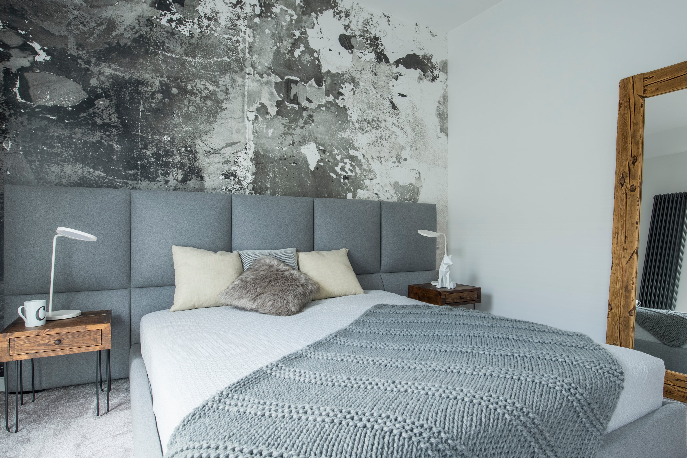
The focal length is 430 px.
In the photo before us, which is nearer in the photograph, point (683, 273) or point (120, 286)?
point (683, 273)

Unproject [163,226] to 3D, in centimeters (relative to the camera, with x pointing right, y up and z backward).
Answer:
(-114, 2, -286)

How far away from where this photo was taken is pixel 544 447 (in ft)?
3.67

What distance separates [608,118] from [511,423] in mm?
2587

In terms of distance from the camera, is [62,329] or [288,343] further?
[62,329]

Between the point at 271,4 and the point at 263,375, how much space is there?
10.1ft

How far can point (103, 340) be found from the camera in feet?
7.55

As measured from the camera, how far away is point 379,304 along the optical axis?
2.47 m

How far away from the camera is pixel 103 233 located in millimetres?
2740

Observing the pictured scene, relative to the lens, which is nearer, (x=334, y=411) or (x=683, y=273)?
(x=334, y=411)

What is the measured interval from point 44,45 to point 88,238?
1317 mm

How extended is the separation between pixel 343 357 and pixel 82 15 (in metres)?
2.80

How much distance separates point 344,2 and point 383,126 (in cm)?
111

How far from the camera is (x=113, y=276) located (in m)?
2.77

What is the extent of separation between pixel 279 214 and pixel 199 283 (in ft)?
2.55

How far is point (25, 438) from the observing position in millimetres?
2104

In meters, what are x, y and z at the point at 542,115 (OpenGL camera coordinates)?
(1.61, 0.91, -3.29)

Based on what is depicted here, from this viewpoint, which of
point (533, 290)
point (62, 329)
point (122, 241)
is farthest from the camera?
point (533, 290)

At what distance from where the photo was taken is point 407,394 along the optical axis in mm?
1146

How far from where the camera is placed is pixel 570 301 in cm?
305

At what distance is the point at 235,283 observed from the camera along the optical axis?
105 inches

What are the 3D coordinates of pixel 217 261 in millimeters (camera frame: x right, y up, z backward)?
(-780, -206, -2774)

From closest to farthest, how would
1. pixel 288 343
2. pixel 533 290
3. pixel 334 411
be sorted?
1. pixel 334 411
2. pixel 288 343
3. pixel 533 290
